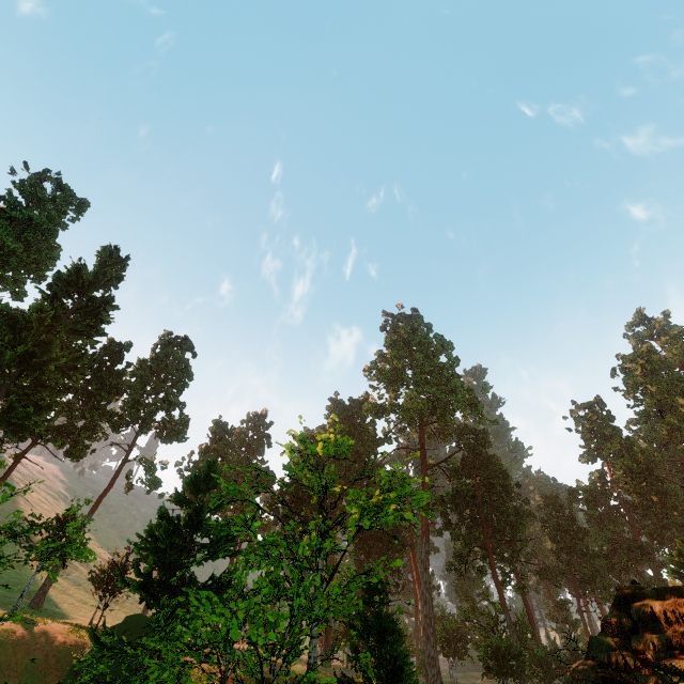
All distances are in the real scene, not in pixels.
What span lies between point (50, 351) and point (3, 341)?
3437 mm

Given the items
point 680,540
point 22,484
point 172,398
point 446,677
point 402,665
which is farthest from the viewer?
point 22,484

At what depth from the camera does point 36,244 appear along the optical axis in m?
38.3

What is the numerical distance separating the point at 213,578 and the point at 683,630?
21.6 meters

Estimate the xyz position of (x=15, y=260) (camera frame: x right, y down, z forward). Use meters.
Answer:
(-28.92, -7.24, 30.30)

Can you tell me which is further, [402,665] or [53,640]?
[53,640]

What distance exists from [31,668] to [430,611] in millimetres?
35105

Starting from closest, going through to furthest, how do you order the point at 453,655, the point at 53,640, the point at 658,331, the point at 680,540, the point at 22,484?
the point at 53,640 < the point at 680,540 < the point at 453,655 < the point at 658,331 < the point at 22,484

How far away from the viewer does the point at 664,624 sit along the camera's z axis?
9.42 m

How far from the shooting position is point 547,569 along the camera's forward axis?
47.9m

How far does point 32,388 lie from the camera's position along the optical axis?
103 ft

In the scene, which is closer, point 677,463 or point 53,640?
point 53,640

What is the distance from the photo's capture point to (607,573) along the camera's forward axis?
161 ft

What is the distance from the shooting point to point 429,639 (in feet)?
119

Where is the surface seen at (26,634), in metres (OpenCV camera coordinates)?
(-18.43, 17.05, 19.95)

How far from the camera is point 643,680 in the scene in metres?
8.66

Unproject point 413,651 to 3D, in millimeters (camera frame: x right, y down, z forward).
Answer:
(10683, 46507, 51406)

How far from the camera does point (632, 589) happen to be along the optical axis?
1073 centimetres

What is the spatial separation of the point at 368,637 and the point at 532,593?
78.4 meters

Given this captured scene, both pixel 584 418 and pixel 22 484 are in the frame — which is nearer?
pixel 584 418

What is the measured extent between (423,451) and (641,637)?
42.6 meters

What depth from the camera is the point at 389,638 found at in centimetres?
2302

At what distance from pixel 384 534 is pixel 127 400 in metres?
40.1
